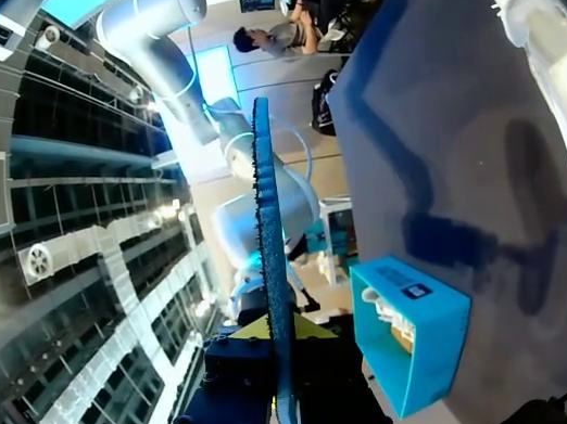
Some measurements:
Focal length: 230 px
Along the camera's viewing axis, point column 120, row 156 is 4.447 m out.
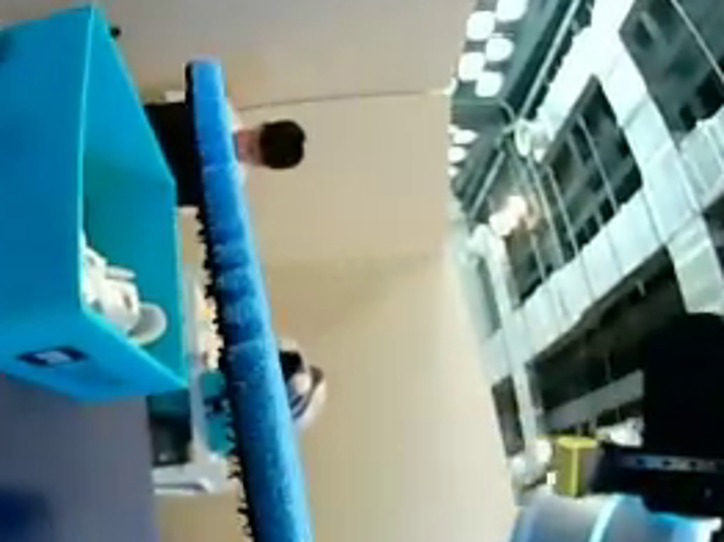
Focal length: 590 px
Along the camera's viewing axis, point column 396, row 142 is 2.654 m out.
